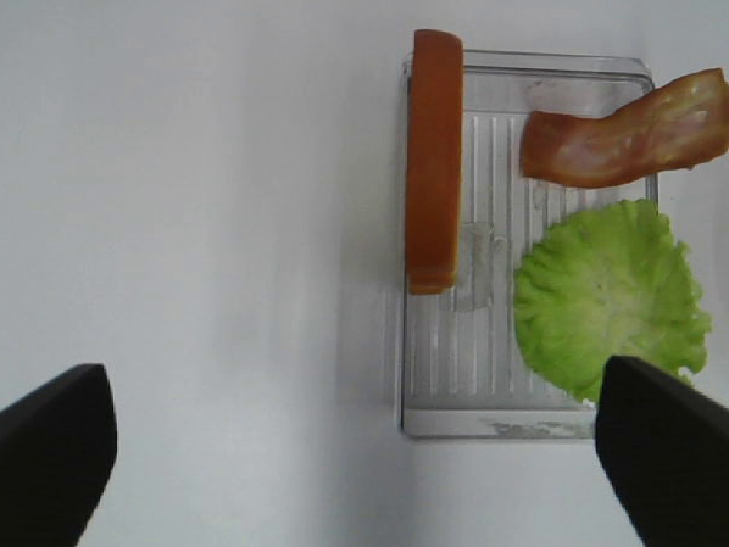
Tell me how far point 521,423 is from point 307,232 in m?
0.162

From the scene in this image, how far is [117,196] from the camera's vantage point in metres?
0.327

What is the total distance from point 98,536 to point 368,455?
0.143 metres

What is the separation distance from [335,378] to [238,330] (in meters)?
0.060

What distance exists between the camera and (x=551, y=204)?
14.09 inches

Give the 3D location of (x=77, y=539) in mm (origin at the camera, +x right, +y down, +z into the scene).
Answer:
(-50, 46, 108)

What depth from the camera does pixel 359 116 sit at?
347 mm

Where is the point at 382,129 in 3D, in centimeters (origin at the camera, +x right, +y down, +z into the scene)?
(1.0, -8.4, 34.8)

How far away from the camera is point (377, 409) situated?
0.337 m

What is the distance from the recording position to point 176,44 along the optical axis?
337 mm

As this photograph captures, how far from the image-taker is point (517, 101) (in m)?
0.345

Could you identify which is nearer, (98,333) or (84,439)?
(84,439)

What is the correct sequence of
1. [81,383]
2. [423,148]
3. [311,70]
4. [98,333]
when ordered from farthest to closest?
[311,70]
[98,333]
[423,148]
[81,383]

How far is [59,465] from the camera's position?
100 millimetres

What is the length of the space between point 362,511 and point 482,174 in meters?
0.200

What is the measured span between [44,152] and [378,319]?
8.03 inches

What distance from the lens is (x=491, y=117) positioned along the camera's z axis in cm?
35.9

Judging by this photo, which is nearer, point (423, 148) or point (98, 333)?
point (423, 148)

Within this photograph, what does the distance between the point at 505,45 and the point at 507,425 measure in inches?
8.79

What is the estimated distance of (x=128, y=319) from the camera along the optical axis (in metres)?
0.323

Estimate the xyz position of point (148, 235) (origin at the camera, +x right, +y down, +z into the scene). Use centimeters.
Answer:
(-11.8, -2.1, 32.7)

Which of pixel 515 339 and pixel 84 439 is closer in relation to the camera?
pixel 84 439

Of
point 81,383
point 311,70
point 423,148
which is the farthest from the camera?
point 311,70
